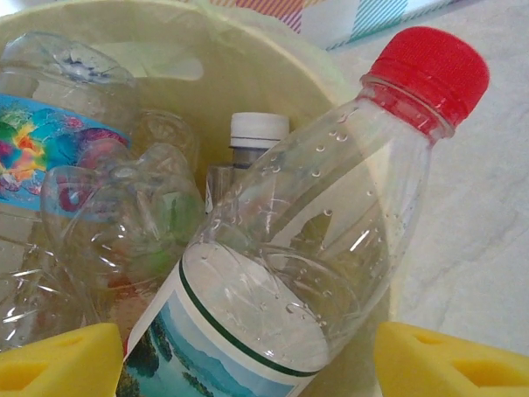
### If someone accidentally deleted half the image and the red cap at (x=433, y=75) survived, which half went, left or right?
left

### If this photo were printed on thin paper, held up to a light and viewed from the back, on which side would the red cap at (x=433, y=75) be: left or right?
left

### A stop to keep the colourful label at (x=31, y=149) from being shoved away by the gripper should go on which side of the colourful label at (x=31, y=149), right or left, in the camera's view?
left

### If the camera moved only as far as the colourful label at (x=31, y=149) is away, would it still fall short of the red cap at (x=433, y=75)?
no

